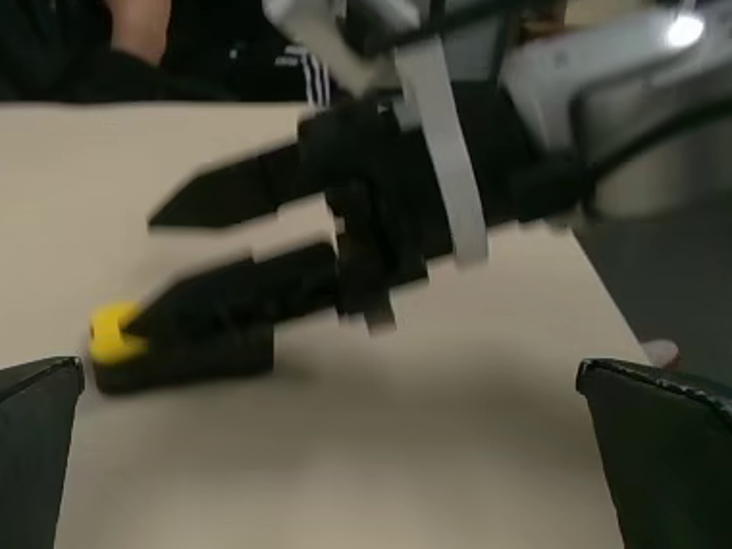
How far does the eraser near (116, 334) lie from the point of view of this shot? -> About 10.5 in
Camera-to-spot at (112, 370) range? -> About 10.4 in
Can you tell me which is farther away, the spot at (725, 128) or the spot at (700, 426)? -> The spot at (725, 128)
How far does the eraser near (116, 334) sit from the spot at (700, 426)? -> About 8.8 in
